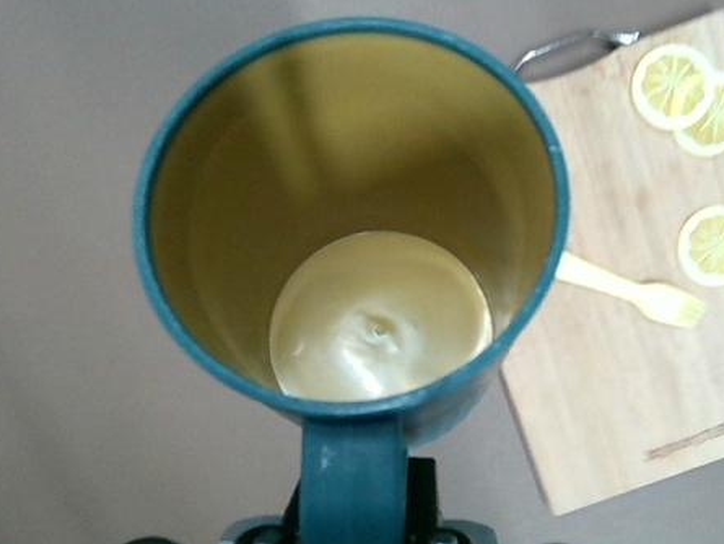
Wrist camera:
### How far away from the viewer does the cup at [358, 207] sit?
About 7.7 in.

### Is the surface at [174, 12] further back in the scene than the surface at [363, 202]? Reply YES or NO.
YES.

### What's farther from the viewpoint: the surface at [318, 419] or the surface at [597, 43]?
The surface at [597, 43].

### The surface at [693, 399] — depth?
About 18.8 in.

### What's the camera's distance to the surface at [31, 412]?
About 20.3 in.

